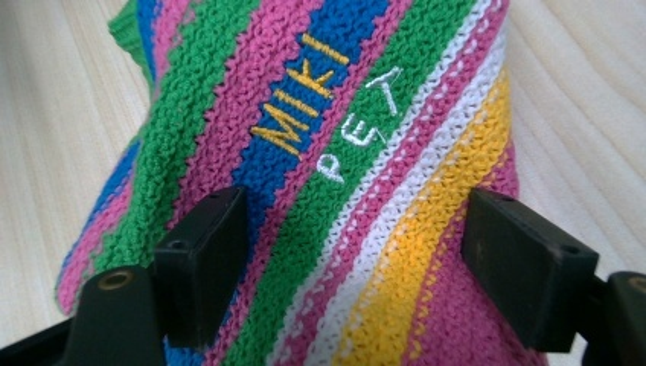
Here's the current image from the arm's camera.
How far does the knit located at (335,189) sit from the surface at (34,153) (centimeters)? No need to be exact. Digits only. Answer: 15
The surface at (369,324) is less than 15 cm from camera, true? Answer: Yes
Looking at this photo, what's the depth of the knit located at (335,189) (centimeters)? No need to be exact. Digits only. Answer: 9
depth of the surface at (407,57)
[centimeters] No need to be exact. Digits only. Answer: 9
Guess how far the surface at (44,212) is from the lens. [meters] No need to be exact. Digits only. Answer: 0.14
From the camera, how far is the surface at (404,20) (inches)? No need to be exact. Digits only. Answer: 3
